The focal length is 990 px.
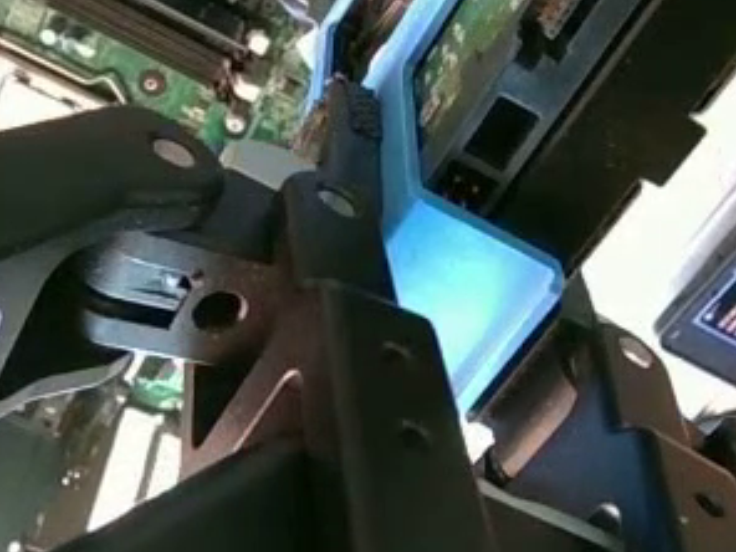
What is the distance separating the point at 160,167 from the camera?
10.6cm

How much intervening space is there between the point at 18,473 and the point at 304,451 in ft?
1.257

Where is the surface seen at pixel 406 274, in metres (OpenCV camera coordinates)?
(0.005, 0.000, 0.127)

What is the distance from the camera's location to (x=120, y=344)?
11.0 centimetres

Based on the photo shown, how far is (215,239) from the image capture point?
0.109m

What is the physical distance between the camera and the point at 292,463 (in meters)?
0.082

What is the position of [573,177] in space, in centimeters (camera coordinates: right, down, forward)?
(2.6, -1.2, 12.5)

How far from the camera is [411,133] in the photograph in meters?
0.141

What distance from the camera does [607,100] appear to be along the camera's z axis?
0.119 metres

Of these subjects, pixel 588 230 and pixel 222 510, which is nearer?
pixel 222 510

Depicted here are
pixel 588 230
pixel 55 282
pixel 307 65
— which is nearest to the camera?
pixel 55 282

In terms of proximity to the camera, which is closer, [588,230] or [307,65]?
[588,230]

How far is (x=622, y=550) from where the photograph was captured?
0.093 metres

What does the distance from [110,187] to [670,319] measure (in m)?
0.423

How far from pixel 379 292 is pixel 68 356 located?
0.033 meters

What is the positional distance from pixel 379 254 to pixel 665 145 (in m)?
0.039

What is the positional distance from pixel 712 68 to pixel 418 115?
4.5 cm

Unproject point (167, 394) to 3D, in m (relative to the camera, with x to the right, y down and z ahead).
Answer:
(-0.101, 0.060, 0.500)

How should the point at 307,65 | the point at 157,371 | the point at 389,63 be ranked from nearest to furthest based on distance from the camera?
1. the point at 389,63
2. the point at 307,65
3. the point at 157,371

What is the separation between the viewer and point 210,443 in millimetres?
106

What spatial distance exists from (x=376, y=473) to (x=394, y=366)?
15mm

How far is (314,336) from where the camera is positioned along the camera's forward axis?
0.297ft

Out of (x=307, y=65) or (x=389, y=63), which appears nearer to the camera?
(x=389, y=63)
